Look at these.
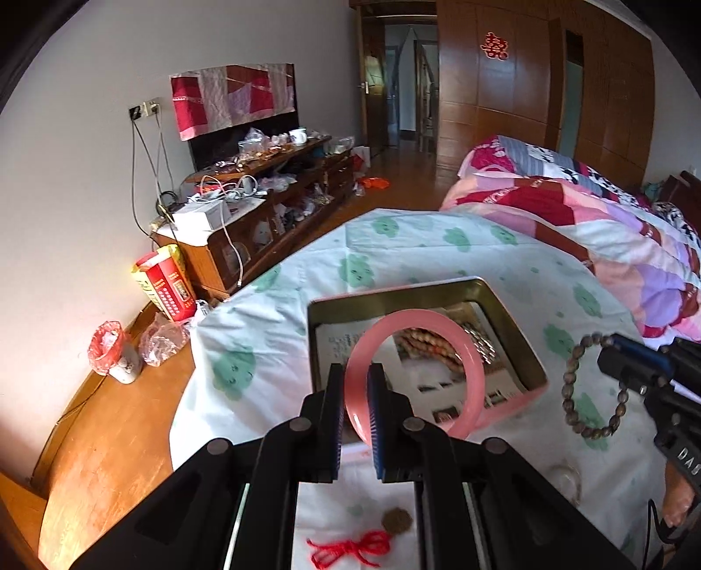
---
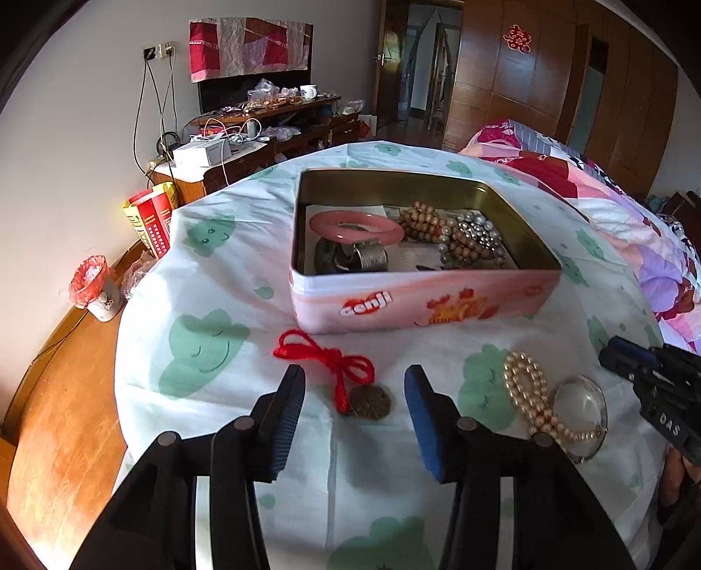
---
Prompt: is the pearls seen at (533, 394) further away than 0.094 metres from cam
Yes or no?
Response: Yes

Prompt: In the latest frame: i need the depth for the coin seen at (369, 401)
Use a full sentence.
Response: The camera is separated from the coin seen at (369, 401) by 0.136 metres.

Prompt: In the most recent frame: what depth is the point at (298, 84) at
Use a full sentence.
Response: From where the picture was taken, the point at (298, 84) is about 1.320 metres away.

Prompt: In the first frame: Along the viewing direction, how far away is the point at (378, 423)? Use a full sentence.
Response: The camera sees the point at (378, 423) at a depth of 0.081 metres.

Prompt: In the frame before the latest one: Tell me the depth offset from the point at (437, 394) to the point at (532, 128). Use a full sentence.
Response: From the camera, the point at (532, 128) is more distant than the point at (437, 394) by 1.678 metres.

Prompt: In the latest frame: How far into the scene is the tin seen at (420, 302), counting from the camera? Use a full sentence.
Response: Looking through the camera, the tin seen at (420, 302) is about 0.155 metres away.

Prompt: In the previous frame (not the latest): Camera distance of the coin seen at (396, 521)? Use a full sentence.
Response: The coin seen at (396, 521) sits 0.149 metres from the camera.

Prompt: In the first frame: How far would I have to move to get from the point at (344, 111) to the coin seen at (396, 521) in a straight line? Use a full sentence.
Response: Taking depth into account, the point at (344, 111) and the coin seen at (396, 521) are 2.937 metres apart.

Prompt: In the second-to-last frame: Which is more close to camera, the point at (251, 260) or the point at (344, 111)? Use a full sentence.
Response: Measured from the camera, the closer of the point at (251, 260) and the point at (344, 111) is the point at (251, 260).

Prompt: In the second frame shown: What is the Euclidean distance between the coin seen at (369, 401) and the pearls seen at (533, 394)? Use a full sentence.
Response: From the coin seen at (369, 401) to the pearls seen at (533, 394) it is 0.105 metres.

